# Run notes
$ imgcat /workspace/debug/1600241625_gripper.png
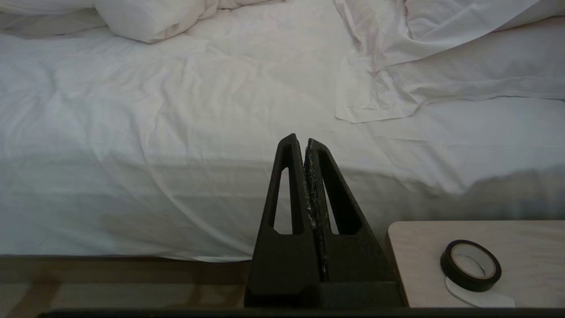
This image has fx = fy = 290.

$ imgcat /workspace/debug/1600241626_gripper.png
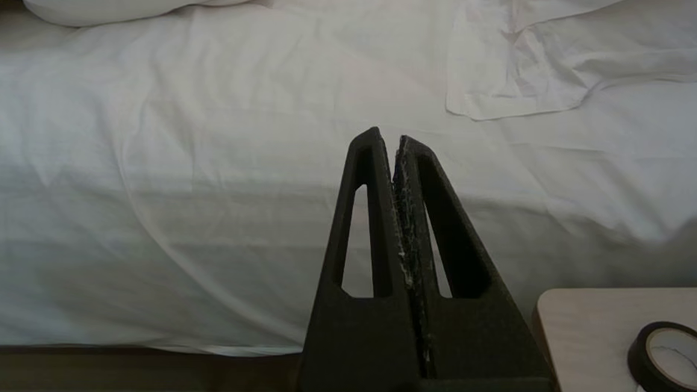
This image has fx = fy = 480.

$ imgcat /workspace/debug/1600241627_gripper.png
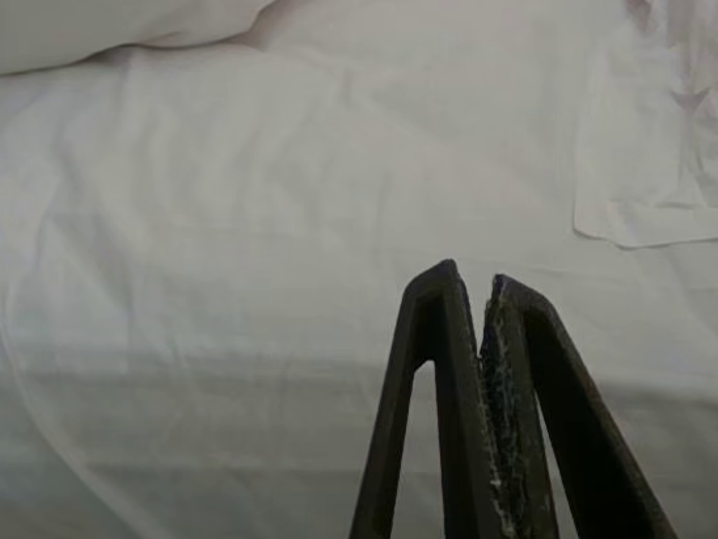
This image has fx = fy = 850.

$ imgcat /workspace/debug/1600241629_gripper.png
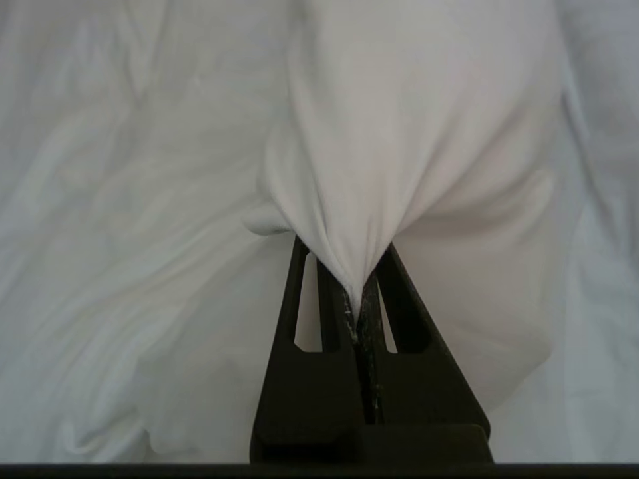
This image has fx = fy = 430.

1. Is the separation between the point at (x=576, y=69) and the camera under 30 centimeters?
No
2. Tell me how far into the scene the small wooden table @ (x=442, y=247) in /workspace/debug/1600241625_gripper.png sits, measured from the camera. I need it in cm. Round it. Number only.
35
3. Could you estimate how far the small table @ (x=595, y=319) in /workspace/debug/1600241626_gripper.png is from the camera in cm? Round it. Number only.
36
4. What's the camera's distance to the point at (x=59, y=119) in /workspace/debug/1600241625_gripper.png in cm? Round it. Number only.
43
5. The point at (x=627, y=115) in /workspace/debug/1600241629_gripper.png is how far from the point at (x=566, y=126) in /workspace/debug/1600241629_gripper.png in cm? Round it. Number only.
6
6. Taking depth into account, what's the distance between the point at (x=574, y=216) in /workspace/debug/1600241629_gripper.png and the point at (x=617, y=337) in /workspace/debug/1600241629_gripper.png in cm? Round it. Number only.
12
